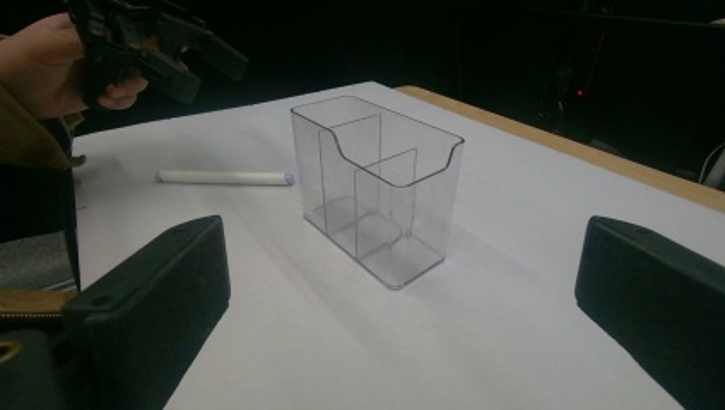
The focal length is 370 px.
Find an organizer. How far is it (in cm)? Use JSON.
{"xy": [395, 204], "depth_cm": 22.6}
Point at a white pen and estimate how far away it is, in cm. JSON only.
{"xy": [166, 175], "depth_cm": 39.2}
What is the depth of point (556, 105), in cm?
201.0
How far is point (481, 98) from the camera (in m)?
1.653
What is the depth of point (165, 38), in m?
0.333
